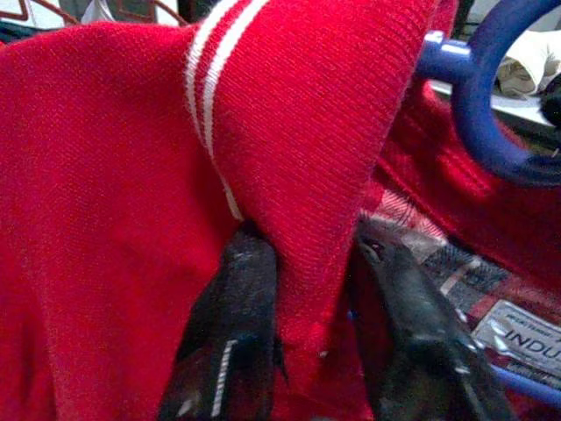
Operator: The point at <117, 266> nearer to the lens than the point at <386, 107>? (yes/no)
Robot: no
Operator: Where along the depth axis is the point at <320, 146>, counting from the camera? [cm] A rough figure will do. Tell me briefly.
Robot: Around 7 centimetres.
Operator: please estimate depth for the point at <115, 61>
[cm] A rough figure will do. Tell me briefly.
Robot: 9 centimetres or so.
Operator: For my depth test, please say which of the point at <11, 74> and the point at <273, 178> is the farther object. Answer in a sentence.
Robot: The point at <11, 74> is the farther one.
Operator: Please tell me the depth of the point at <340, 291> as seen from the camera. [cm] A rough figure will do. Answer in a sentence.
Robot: The depth is 8 centimetres.
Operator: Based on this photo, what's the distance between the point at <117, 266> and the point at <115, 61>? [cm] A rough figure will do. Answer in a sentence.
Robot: They're about 6 centimetres apart.
